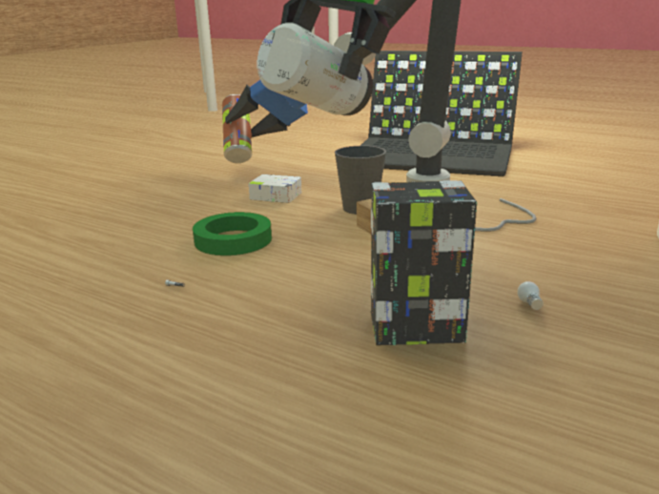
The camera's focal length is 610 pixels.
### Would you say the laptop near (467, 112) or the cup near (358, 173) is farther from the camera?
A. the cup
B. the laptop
B

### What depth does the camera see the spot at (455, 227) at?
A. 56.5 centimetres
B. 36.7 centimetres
A

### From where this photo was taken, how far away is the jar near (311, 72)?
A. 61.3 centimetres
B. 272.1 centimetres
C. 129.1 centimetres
A

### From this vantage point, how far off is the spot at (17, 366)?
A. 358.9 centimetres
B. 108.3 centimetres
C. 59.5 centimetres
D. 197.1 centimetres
C

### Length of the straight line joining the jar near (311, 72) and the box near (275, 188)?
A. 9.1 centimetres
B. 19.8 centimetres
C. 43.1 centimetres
C

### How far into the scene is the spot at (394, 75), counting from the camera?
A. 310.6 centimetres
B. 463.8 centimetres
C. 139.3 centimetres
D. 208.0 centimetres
C

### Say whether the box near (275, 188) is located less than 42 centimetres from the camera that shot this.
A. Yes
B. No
B

